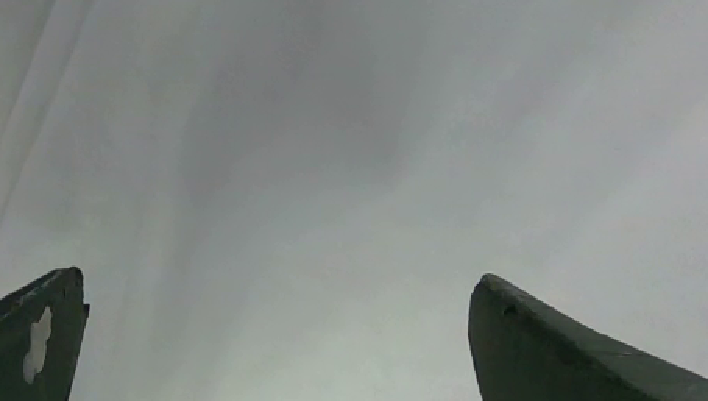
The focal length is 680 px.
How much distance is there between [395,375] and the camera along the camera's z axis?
0.684 ft

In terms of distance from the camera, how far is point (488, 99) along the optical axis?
181 mm

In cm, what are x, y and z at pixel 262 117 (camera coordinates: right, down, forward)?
(-2.3, -2.1, 16.9)

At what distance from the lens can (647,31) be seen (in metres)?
0.184

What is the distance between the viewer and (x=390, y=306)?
0.199 meters

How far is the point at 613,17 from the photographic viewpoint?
18.0 cm

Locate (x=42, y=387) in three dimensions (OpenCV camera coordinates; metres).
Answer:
(-0.058, 0.035, 0.118)

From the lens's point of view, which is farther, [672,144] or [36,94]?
[672,144]

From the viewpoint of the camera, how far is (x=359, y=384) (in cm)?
20.7

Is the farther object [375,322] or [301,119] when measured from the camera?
[375,322]

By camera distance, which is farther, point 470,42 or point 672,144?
point 672,144

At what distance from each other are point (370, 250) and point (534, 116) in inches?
2.22

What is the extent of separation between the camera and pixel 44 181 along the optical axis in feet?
0.531

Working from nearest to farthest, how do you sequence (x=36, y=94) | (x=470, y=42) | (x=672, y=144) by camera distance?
(x=36, y=94) < (x=470, y=42) < (x=672, y=144)

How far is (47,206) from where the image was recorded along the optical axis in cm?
16.4

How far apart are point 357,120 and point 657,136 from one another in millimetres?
85

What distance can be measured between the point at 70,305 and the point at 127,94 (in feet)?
0.174

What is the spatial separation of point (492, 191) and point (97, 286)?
0.364ft

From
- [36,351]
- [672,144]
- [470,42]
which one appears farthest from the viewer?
[672,144]

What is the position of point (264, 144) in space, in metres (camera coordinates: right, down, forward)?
(-0.023, -0.014, 0.172)

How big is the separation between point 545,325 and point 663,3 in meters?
0.108

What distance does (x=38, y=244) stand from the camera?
167mm

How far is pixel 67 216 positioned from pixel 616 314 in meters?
0.165
